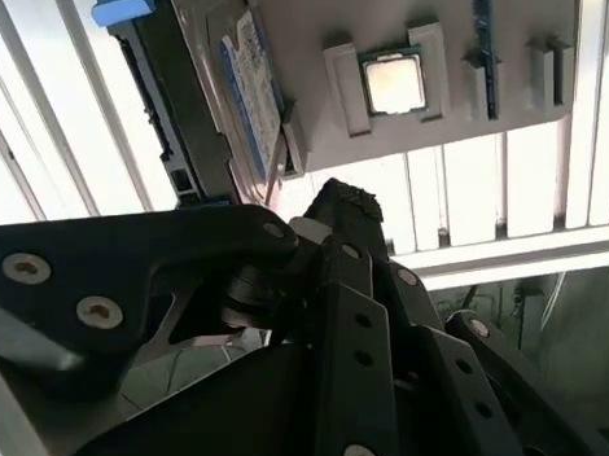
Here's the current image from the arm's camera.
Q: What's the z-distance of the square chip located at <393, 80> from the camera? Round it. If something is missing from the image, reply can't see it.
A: 0.29 m
